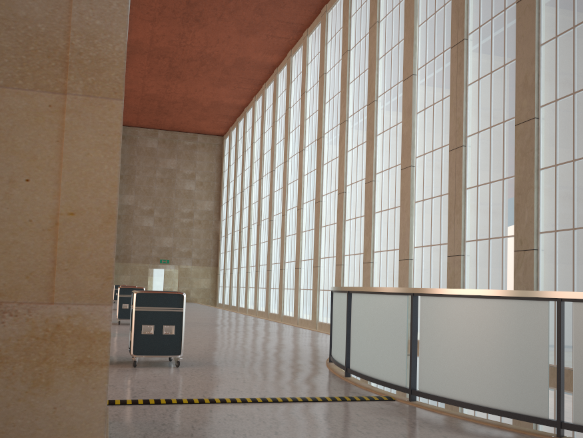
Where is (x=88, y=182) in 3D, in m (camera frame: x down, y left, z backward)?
(-0.36, 2.01, -5.80)

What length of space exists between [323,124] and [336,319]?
20.9m

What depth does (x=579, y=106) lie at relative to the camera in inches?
579

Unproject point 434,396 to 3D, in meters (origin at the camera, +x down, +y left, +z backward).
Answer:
(2.59, -2.09, -8.57)

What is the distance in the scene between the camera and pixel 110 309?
5.73 meters

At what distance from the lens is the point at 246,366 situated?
12.5 meters

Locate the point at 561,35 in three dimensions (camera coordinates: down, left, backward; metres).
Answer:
(-4.67, -6.86, -15.48)

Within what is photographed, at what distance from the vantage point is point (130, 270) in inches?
2271

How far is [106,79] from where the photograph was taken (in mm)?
5957

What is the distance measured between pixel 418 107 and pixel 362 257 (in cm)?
718

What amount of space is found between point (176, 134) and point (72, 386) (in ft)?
185

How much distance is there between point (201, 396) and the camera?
348 inches

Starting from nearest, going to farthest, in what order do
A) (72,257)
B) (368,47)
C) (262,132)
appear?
(72,257)
(368,47)
(262,132)

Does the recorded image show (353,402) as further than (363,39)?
No

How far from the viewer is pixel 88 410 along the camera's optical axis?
5.57 meters

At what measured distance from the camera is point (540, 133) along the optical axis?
52.2ft

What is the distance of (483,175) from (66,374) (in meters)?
15.2

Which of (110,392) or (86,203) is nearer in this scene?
(86,203)

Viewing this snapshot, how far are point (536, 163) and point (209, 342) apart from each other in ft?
34.2

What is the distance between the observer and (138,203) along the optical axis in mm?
58622

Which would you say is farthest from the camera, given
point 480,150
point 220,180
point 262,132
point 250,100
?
point 220,180

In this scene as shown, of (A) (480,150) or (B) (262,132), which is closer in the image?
(A) (480,150)

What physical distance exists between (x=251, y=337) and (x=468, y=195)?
27.7ft
